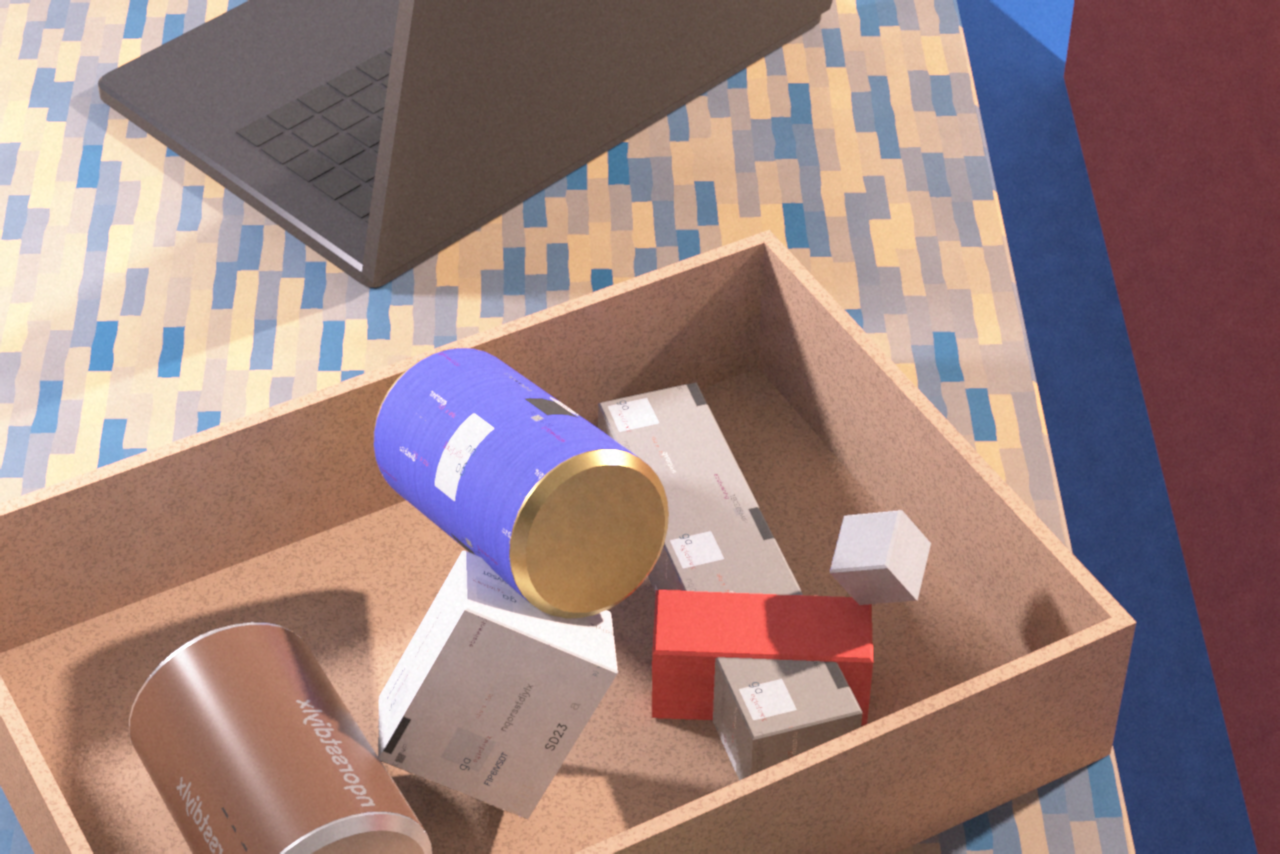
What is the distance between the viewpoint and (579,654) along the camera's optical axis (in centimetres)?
98.9

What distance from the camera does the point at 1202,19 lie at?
2327mm

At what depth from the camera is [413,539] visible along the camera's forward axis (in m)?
1.141

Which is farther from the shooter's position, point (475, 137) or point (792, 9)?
point (792, 9)

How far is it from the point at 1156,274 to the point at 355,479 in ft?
4.974

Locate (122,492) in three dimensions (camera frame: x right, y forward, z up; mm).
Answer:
(-202, 1073, -26)

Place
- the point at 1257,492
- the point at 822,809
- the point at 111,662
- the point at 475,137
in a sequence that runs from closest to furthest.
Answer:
1. the point at 822,809
2. the point at 111,662
3. the point at 475,137
4. the point at 1257,492

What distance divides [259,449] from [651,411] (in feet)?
0.538

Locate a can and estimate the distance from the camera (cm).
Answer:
[521,482], 98.5 cm

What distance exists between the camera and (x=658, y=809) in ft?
3.408

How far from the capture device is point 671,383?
3.928 ft

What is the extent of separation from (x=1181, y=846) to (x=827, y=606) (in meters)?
1.223

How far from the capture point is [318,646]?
3.601 ft

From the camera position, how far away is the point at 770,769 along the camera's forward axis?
96.1 cm

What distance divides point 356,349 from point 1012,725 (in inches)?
14.63

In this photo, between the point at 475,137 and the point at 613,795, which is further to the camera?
the point at 475,137

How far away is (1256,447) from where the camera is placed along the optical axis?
2176mm

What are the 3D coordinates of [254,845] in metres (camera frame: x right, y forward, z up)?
(-0.132, 0.943, -0.143)
